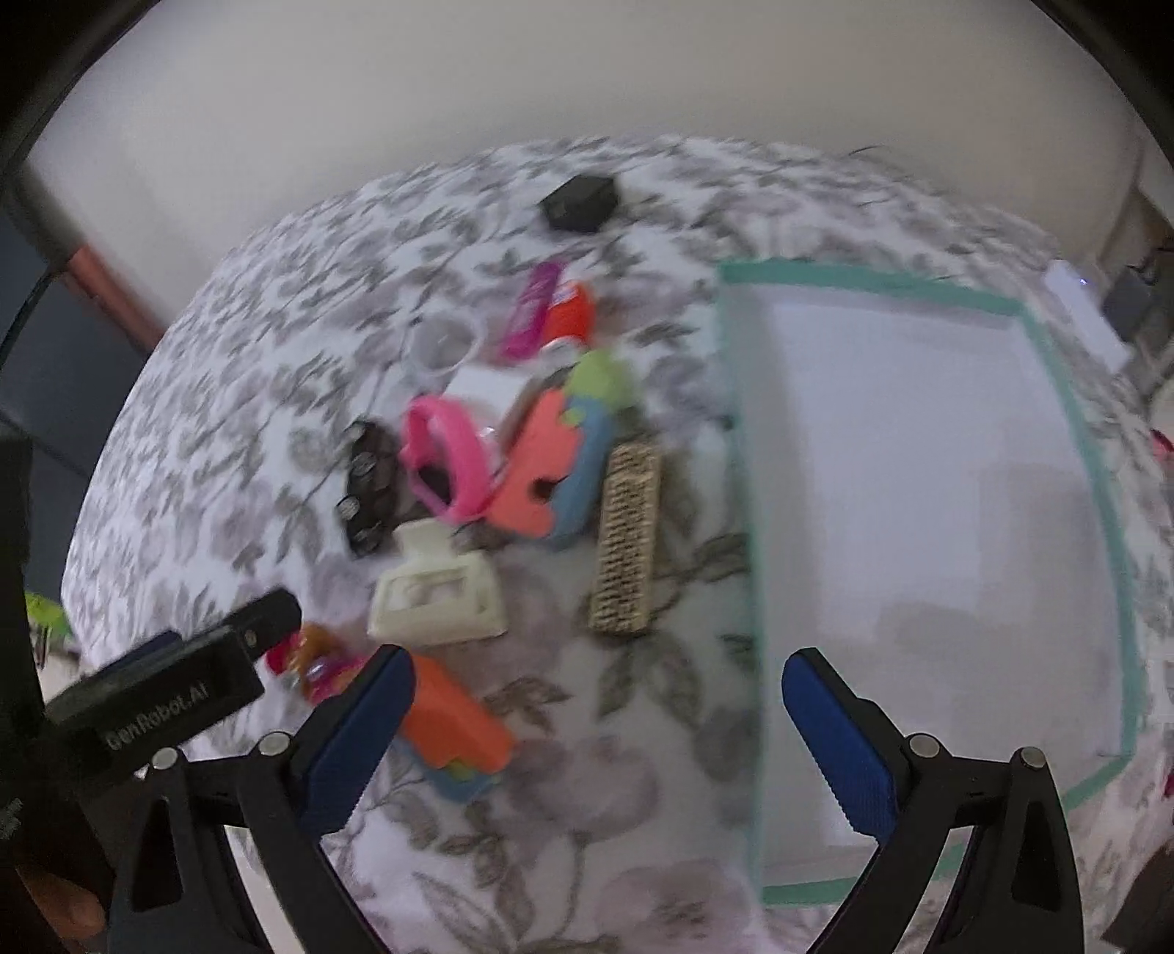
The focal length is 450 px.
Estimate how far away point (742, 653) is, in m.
0.174
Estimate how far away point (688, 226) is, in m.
0.277
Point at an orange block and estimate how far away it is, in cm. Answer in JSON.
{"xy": [456, 722], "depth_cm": 16.1}
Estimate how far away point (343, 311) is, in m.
0.313
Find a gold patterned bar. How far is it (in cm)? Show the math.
Location: (628, 543)
Opposite edges: (619, 638), (632, 440)
Span in the image = sqrt((632 - 619)^2 + (638 - 440)^2) = 198 px
Actual span ≈ 8.6 cm
Distance from the camera = focal length * actual span / span in the image = 450 * 8.6 / 198 = 19.5 cm
